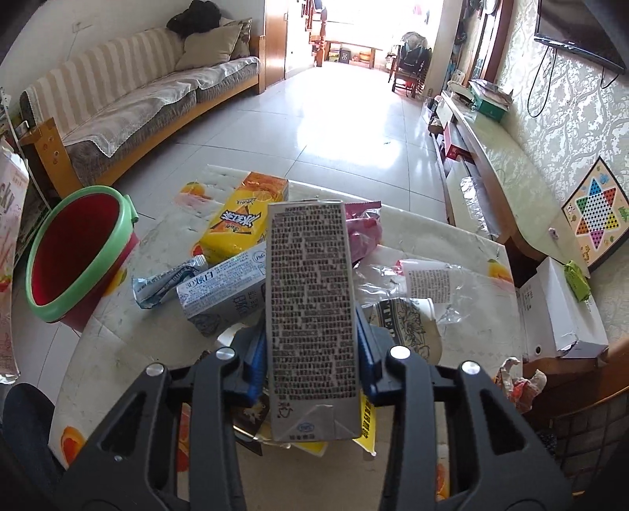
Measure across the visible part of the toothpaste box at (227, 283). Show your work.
Physical span ≈ 5.3 cm
Edge pixels: (217, 264), (245, 317)
Span in pixels = √((245 - 217)² + (317 - 264)²) = 60 px
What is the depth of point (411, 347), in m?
0.176
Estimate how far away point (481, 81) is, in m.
1.064
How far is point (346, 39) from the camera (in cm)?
313.3
